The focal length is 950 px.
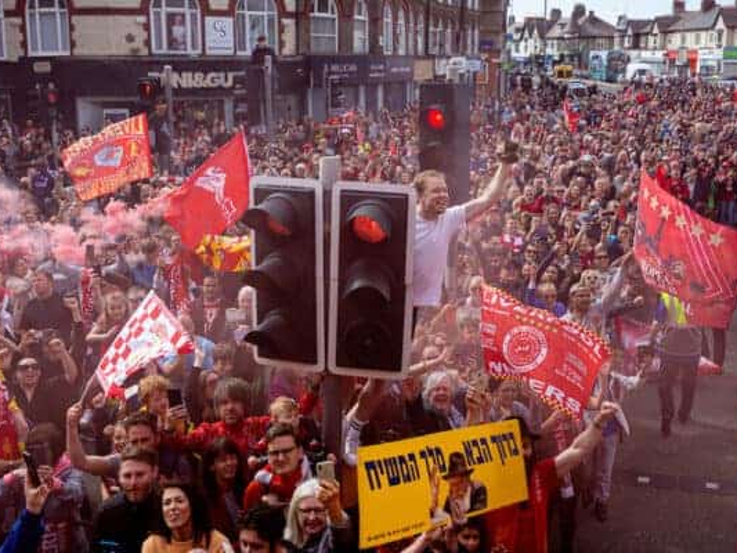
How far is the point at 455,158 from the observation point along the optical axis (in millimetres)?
4810

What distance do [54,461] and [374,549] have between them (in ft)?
6.56

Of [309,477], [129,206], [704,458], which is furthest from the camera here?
[129,206]

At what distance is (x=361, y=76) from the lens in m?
38.4

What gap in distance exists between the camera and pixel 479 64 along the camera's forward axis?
144ft

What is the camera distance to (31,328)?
324 inches

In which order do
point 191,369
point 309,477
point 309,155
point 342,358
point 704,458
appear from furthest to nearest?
point 309,155 > point 704,458 > point 191,369 > point 309,477 > point 342,358

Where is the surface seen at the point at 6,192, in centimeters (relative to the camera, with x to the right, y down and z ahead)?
(-552, -127, 1454)

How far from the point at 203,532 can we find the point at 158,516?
0.25m

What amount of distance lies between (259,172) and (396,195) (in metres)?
11.9

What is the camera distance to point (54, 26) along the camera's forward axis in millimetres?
29408

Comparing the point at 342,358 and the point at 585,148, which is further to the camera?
the point at 585,148

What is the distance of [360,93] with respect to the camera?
39.8 m

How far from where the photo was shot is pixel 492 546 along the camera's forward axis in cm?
527

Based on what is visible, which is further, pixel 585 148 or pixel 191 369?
pixel 585 148

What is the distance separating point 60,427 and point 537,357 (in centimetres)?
326

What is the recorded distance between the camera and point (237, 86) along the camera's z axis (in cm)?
3172

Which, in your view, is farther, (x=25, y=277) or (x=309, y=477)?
(x=25, y=277)

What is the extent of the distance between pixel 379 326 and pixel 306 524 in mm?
1028

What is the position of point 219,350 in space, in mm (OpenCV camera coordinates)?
(-1059, 525, 6761)

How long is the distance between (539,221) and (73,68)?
69.8ft

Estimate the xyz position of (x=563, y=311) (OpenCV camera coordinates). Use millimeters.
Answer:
(1775, 321, 8660)

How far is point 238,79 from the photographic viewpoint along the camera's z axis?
31685mm
